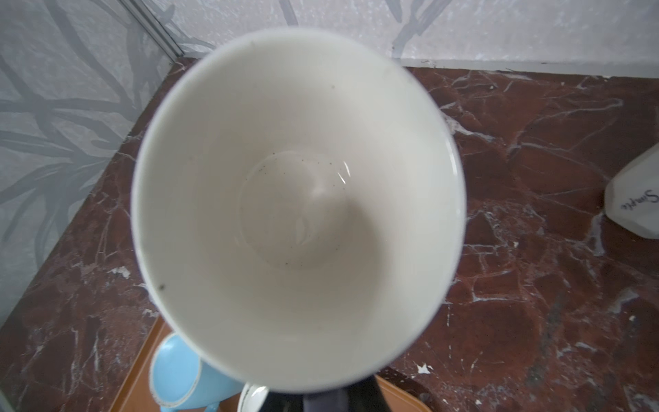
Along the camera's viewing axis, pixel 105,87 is 54.5 centimetres out.
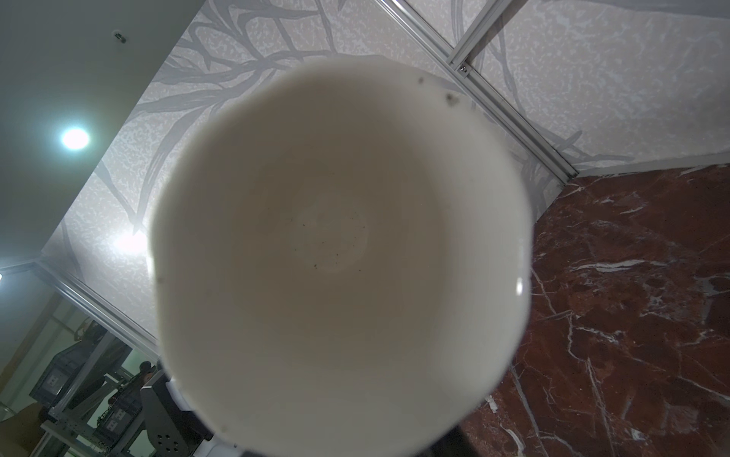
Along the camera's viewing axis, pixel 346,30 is 62.8 centimetres out.
